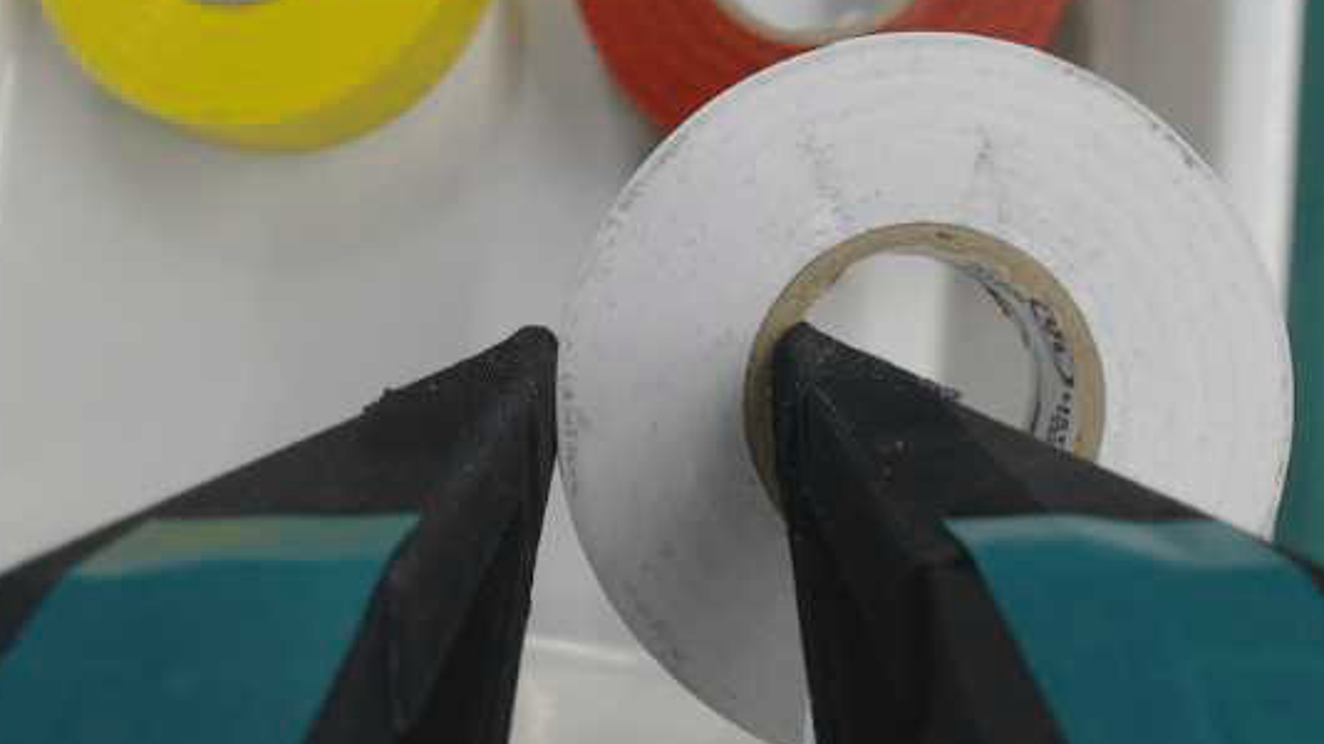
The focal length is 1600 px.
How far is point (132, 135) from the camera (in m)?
0.272
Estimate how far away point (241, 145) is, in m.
0.261
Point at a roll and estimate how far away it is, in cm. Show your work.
Pixel: (911, 147)
Endpoints: (572, 511), (1231, 201)
Size in pixels = sqrt((1231 - 572)^2 + (511 - 201)^2) = 728 px
Physical size ≈ 7.0 cm
Distance from the camera = focal length * physical size / size in pixels = 1600 * 7.0 / 728 = 15.4 cm
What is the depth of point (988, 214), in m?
0.154
